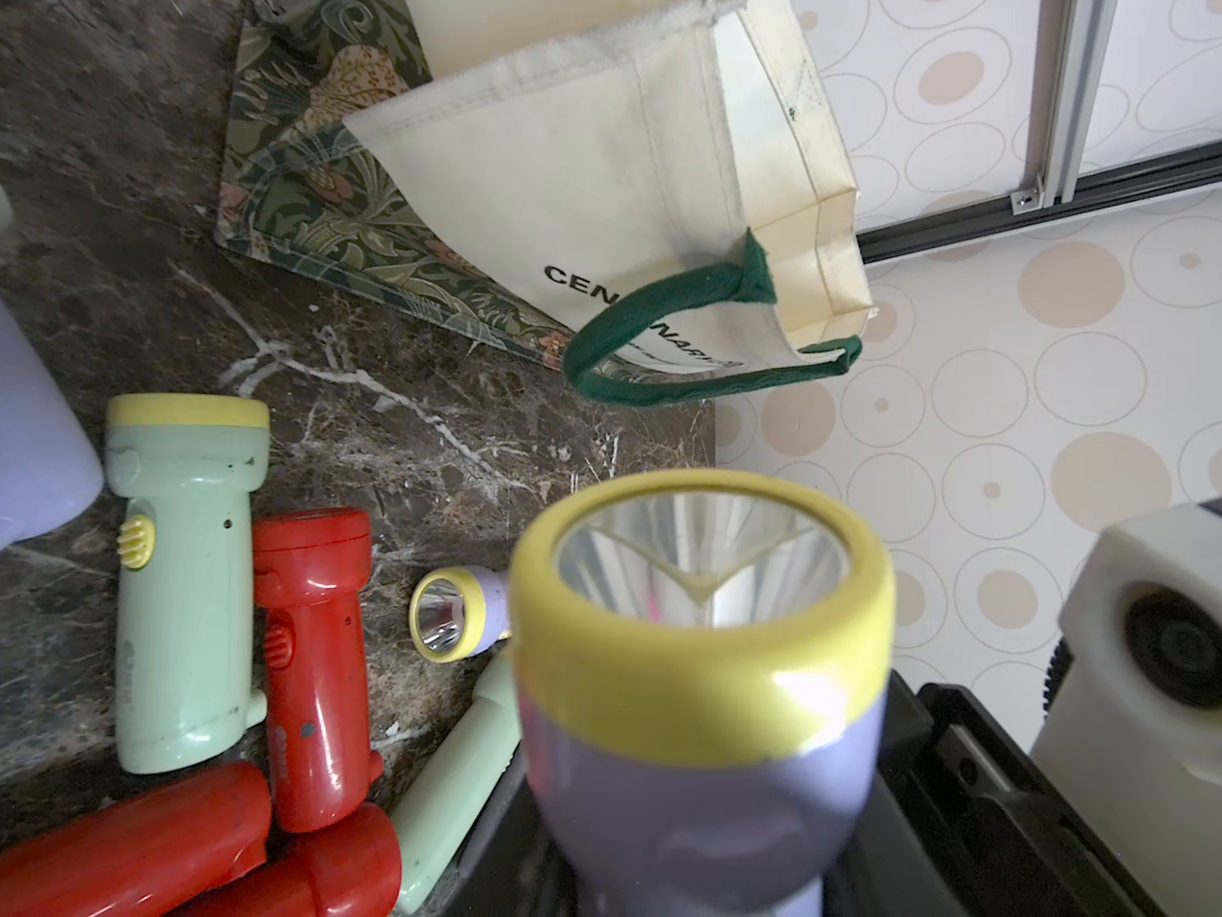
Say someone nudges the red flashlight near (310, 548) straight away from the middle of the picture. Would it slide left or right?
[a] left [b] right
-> [a]
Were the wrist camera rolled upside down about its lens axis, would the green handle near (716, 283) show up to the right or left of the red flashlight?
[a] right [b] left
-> [b]
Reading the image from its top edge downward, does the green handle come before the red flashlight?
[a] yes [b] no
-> [a]
